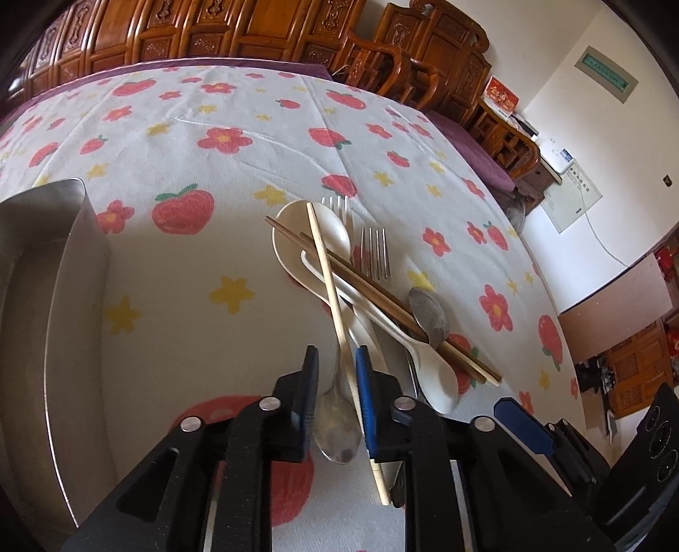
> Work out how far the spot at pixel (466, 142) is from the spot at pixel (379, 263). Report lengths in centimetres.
Approximately 101.7 centimetres.
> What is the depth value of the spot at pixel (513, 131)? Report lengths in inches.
34.2 inches from the camera.
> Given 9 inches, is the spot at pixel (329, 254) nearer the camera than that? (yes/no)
yes
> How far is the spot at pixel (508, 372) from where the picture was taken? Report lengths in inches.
8.0 inches, roughly.
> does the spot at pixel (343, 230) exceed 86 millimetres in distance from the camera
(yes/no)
yes
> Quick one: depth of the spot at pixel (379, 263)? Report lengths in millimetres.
Maybe 195 millimetres.
